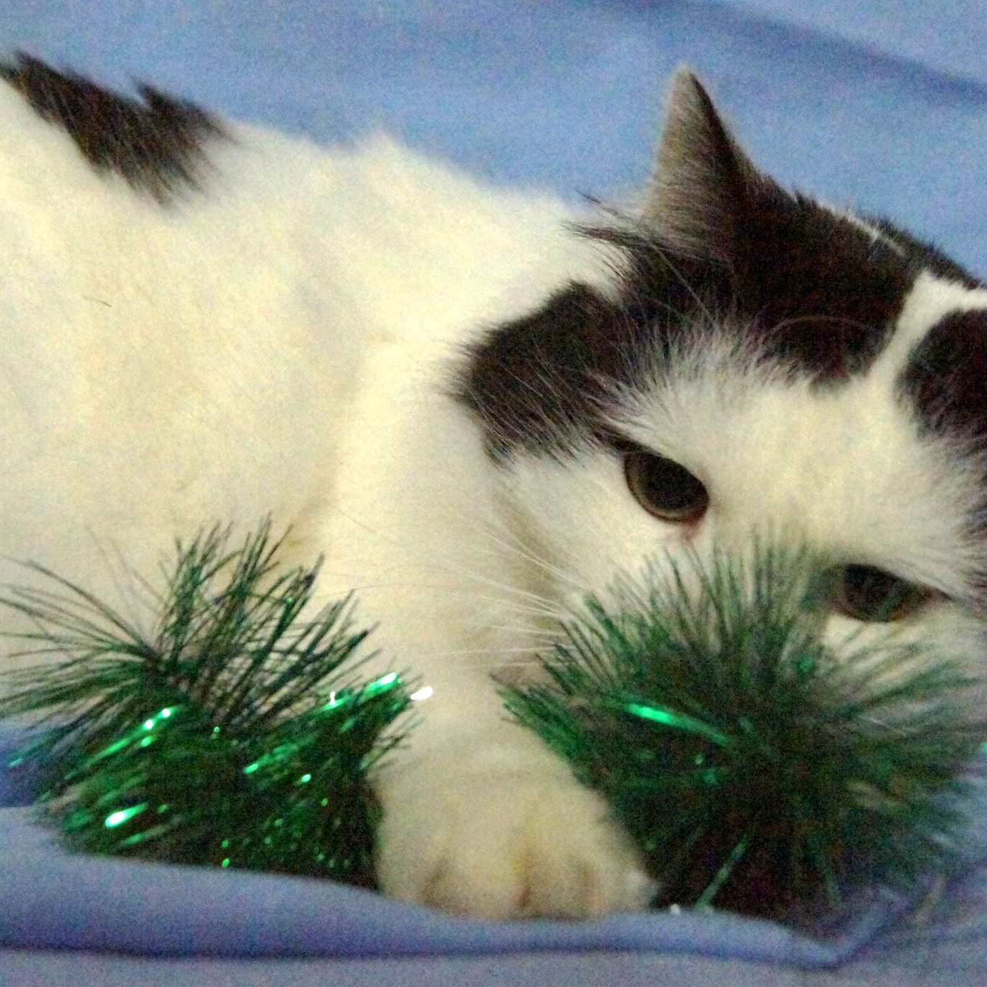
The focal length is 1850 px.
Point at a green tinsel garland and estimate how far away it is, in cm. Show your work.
Position in the image: (610, 701)
Edge pixels: (1, 701), (977, 753)
Span in the image = √((977 - 1)² + (753 - 701)²) = 977 px
True span ≈ 16.0 cm
Depth = focal length × true span / span in the image = 1850 × 16.0 / 977 = 30.3 cm
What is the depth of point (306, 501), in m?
0.401
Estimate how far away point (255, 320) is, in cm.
41.2
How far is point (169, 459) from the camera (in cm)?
39.6
